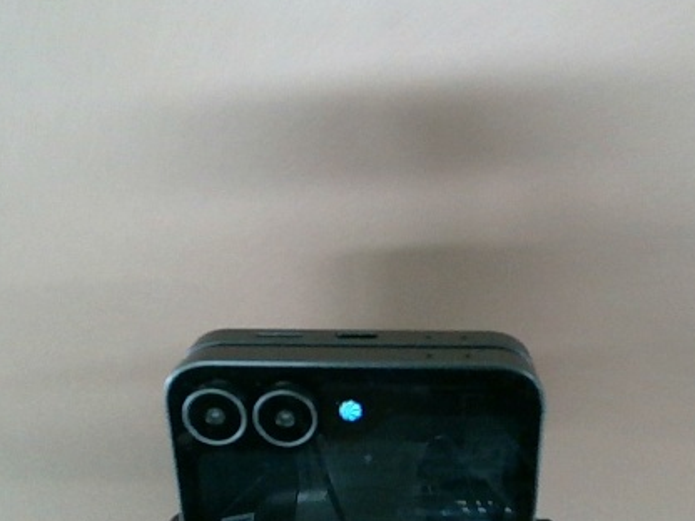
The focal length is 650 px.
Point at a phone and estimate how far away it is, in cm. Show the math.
Pixel: (356, 465)
Opposite edges: (181, 507), (533, 507)
Span in pixels = 533 - 181 = 352 px
True span ≈ 7.0 cm
Depth = focal length × true span / span in pixels = 650 × 7.0 / 352 = 12.9 cm
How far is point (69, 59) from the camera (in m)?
0.21
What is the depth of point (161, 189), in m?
0.22
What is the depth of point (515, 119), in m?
0.21
